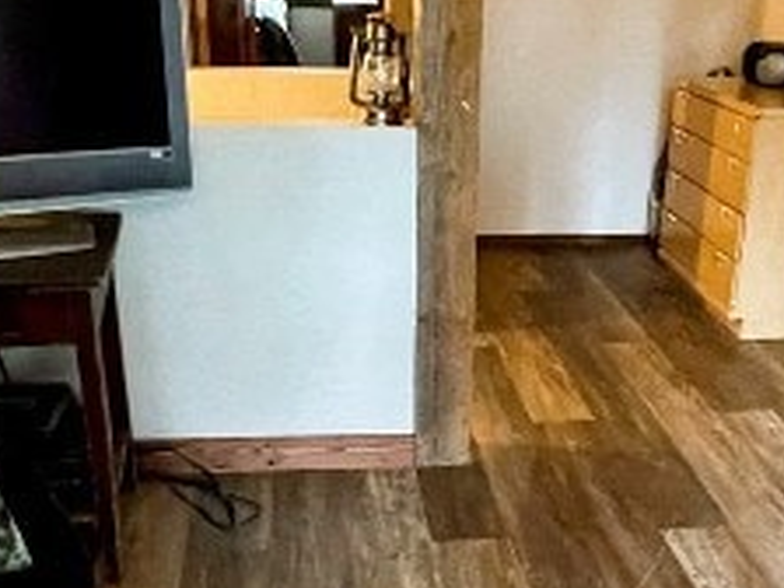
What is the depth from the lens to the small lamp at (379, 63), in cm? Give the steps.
Edges: (379, 14), (379, 126)
Actual size across the line of sight ≈ 25.8 cm
Size in the image = 126 - 14 = 112 px
Focal length ≈ 1040 px
Distance from the camera = focal length × actual size / size in the image = 1040 × 25.8 / 112 = 239.6 cm
